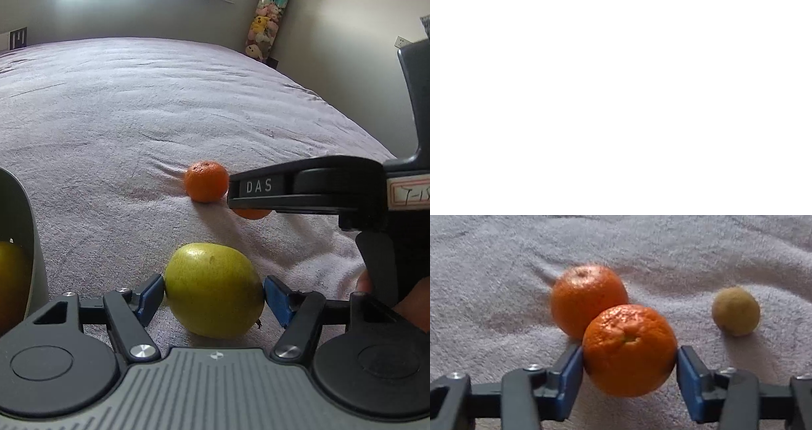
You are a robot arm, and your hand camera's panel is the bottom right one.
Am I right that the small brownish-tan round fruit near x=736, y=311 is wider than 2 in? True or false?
false
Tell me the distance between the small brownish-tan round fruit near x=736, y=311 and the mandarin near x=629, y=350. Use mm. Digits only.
86
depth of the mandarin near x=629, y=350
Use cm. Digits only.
12.3
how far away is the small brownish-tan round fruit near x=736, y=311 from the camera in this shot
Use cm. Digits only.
18.7
